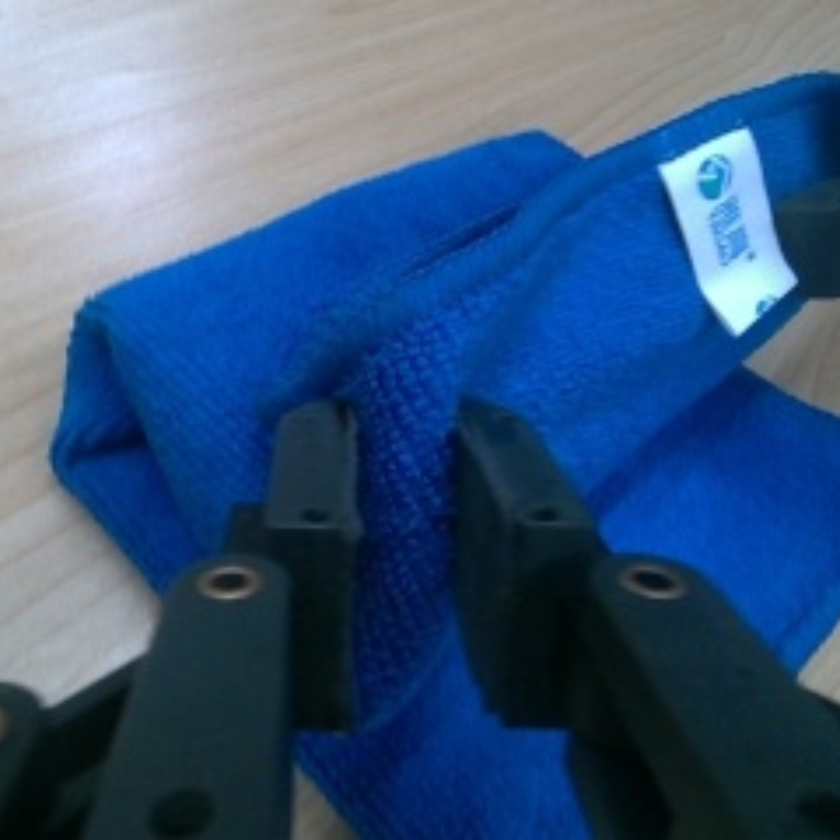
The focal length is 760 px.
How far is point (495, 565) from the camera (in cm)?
7.6
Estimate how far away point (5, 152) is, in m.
0.21
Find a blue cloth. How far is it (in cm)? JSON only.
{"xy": [481, 274], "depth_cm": 10.0}
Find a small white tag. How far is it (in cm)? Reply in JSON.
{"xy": [712, 180], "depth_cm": 13.5}
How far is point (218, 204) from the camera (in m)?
0.21
